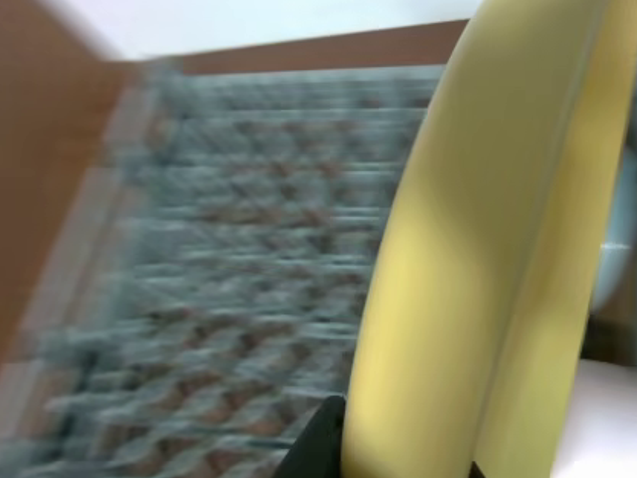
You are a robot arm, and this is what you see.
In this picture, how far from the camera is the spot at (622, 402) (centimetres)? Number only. 24.5
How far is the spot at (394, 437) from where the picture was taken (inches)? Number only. 2.5
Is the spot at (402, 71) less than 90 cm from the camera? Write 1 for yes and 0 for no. 1
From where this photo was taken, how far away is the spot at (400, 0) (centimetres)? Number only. 54.1
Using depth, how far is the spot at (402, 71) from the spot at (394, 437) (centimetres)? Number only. 49.5
